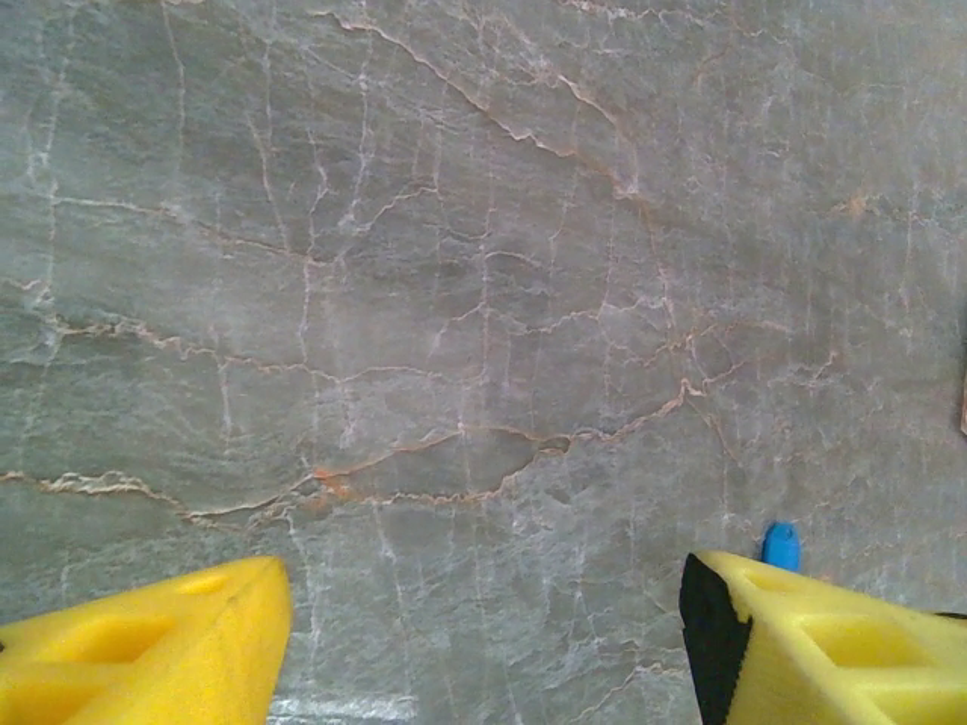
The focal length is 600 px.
Quick one: lateral offset from the jaws to the tag at <780, 544>?
=> Right 0.115 m.
would 0.2 m of forward travel leave the gripper short of the tag at <780, 544>
(Y/N)
=> N.
